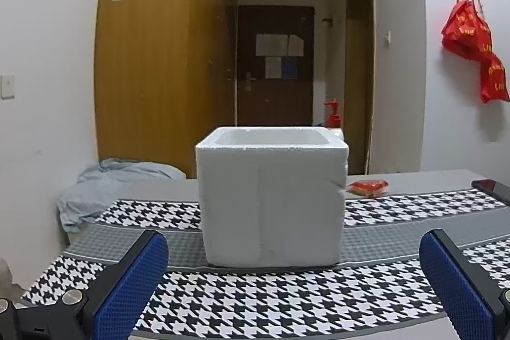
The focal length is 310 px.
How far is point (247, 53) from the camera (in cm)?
395.2
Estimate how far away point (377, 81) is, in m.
2.249
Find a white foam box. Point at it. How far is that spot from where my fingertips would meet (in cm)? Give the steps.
Where the fingertips would meet: pixel (292, 222), depth ≈ 13.1 cm
White foam box: pixel (272, 205), depth ≈ 35.4 cm
Forward = object depth − fingertip depth = 35.4 − 13.1 = 22.3 cm
Right of the fingertips ≈ -2.4 cm
Down from the fingertips ≈ 3.9 cm
Distance = √(forward² + right² + down²) = √(22.3² + (-2.4)² + 3.9²) = 22.8 cm
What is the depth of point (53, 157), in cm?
108.3
